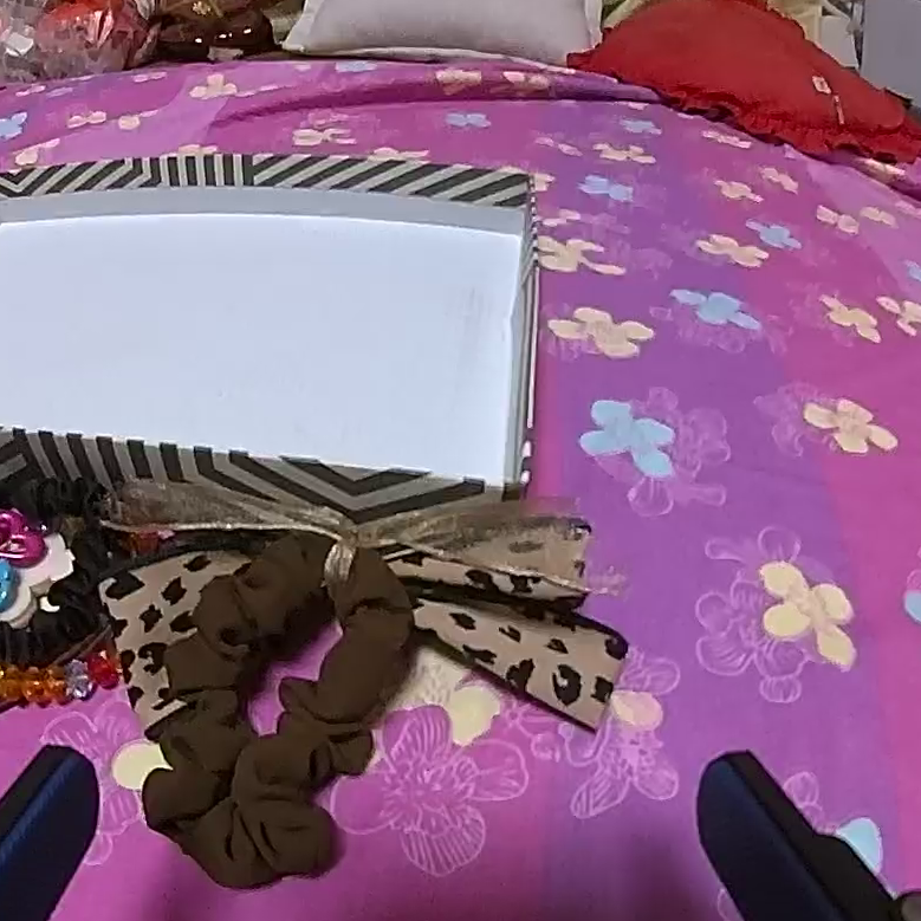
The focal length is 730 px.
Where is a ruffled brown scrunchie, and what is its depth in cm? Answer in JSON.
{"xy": [231, 797], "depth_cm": 15.0}
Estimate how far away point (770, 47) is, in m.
0.551
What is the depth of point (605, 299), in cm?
31.0
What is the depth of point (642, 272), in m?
0.331
